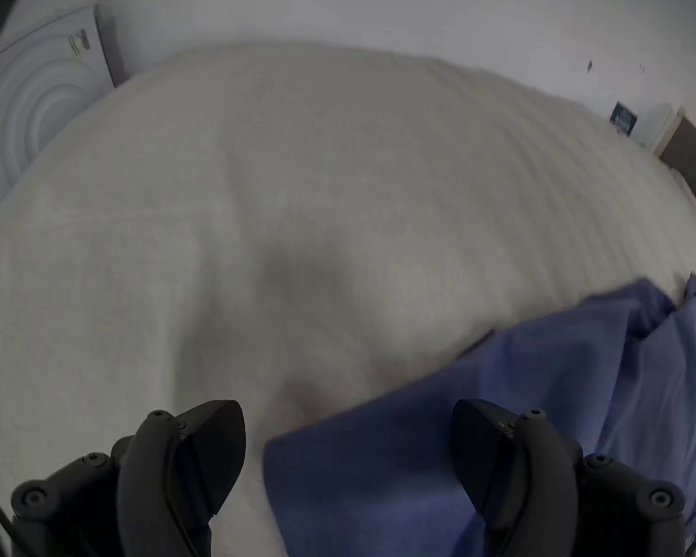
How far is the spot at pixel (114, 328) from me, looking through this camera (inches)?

5.0

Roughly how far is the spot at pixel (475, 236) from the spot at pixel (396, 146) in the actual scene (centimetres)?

12.1

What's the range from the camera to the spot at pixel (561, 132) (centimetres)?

37.7

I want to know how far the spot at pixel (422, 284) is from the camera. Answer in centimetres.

16.1

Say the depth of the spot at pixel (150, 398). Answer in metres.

0.111

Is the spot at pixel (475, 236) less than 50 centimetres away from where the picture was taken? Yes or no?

yes

